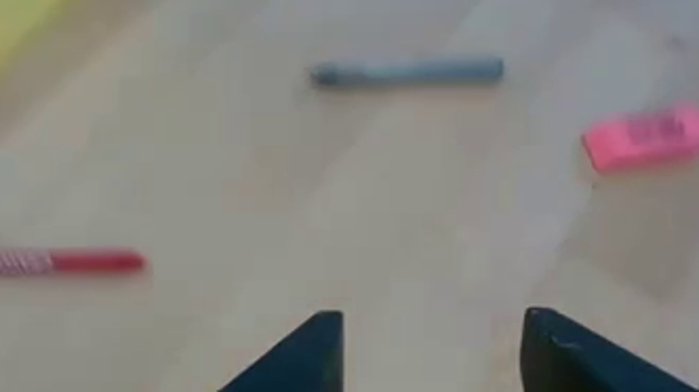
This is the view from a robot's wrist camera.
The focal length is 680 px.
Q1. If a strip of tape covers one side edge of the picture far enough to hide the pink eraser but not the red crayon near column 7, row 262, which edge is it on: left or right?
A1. right

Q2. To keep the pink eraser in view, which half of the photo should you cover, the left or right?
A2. left

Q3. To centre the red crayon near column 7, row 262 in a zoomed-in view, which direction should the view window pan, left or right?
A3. left

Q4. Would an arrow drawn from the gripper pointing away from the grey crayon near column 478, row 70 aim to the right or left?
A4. left

